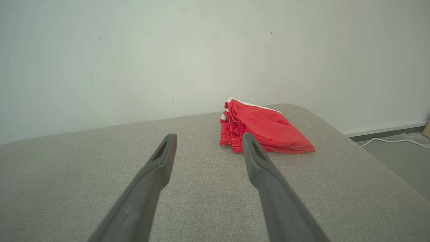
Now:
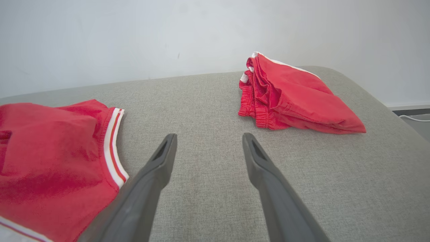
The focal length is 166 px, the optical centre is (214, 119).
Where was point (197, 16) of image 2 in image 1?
[187, 71]
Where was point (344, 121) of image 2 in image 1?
[294, 143]
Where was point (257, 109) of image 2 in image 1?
[232, 139]
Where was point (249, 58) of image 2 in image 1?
[226, 102]
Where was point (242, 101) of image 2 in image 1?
[222, 133]
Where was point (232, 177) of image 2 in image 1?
[215, 190]
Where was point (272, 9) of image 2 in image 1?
[245, 64]
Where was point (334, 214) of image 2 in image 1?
hidden
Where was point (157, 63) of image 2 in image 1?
[154, 107]
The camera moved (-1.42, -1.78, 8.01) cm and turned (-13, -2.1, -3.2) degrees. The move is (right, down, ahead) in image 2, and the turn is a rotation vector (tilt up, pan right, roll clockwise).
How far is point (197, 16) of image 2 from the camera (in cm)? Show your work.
In image 1: (187, 71)
Lens distortion: small
With the camera's turn undone = (187, 71) rotated by (13, 2.1, 3.2) degrees = (195, 25)
Parallax in y = 25 − 16 = 9 px, too small to triangulate
Estimated depth ≈ 44.9 cm
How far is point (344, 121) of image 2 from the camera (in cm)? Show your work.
In image 1: (294, 143)
Lens distortion: small
With the camera's turn undone = (294, 143) rotated by (13, 2.1, 3.2) degrees = (300, 110)
Parallax in x = 300 − 344 = -44 px
Pixels from centre = 300 − 214 = 86 px
Depth = (focal length × move right − pixels from centre × move ahead) / parallax = (166 × (-1.42) − 86 × 8.01) / (-44) = (-235.72 − 688.86) / (-44) = -924.58 / (-44) = 21.0 cm
